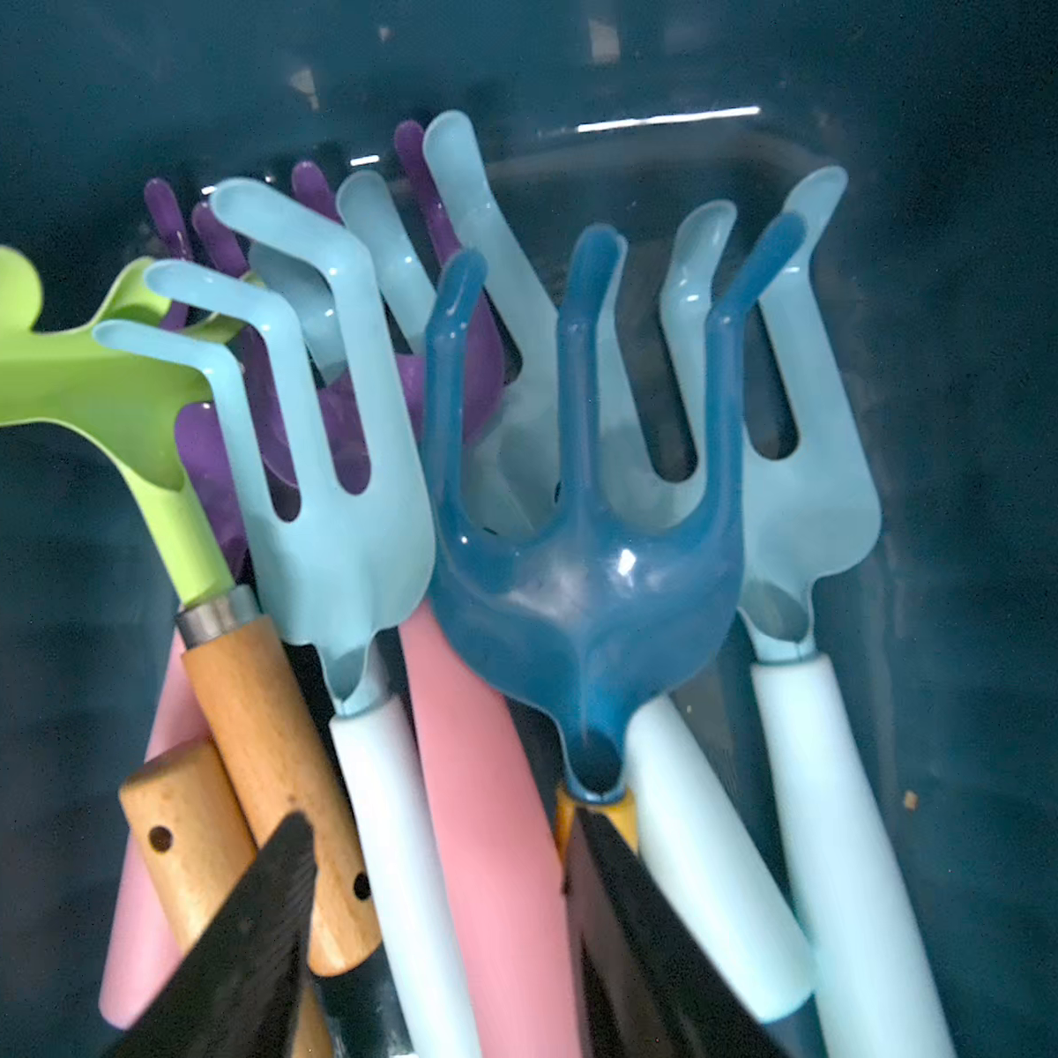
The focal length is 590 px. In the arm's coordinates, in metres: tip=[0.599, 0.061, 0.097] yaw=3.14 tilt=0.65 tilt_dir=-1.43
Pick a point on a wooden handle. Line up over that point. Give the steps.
Wooden handle: pixel (239, 666)
Going straight down, the gripper lands at: (460, 823)
Gap right in the picture ~ -0.052 m
Gap up in the picture ~ 0.027 m
Picture right, in the arm's axes = (cos(yaw), sin(yaw)) = (cos(3.14), sin(3.14)) = (-1.000, 0.002)
Picture up, in the arm's axes = (-sin(yaw), cos(yaw)) = (-0.002, -1.000)
Move = gap right * picture right + gap up * picture up = -0.052 * (-1.000, 0.002) + 0.027 * (-0.002, -1.000) = (0.052, -0.027) m
New position = tip + move = (0.599, 0.061) + (0.052, -0.027) = (0.651, 0.034) m
Distance to move = sqrt(0.052**2 + (-0.027)**2) = 0.059 m
Lined up to begin with (within 0.02 m)? 0.059 >= 0.02, so no
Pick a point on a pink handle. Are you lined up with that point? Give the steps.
Pink handle: pixel (486, 806)
Going straight down, the gripper lands at: (460, 823)
Gap right in the picture ~ 0.005 m
Gap up in the picture ~ 0.003 m
Picture right, in the arm's axes = (cos(yaw), sin(yaw)) = (cos(3.14), sin(3.14)) = (-1.000, 0.002)
Picture up, in the arm's axes = (-sin(yaw), cos(yaw)) = (-0.002, -1.000)
Move = gap right * picture right + gap up * picture up = 0.005 * (-1.000, 0.002) + 0.003 * (-0.002, -1.000) = (-0.005, -0.003) m
New position = tip + move = (0.599, 0.061) + (-0.005, -0.003) = (0.594, 0.058) m
Distance to move = sqrt((-0.005)**2 + (-0.003)**2) = 0.006 m
Lined up (within 0.02 m)? 0.006 < 0.02, so yes
